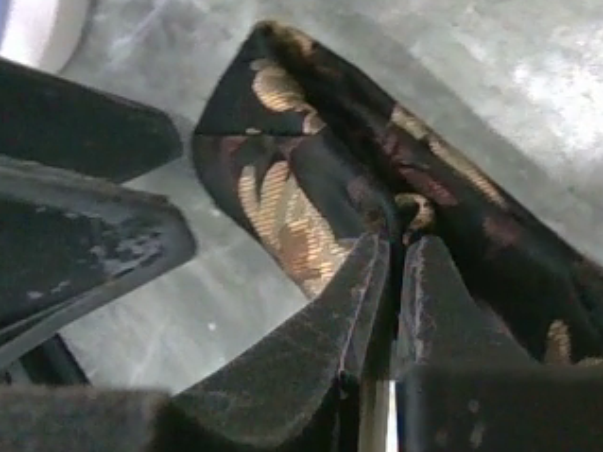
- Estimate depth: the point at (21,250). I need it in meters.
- 0.164 meters
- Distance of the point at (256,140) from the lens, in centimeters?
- 16.4 centimeters
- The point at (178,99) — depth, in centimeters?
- 22.7 centimeters
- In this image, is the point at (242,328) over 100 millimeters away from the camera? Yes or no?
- yes
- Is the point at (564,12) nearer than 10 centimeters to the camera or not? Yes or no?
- no
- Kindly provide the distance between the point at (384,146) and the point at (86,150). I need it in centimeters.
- 8.8 centimeters
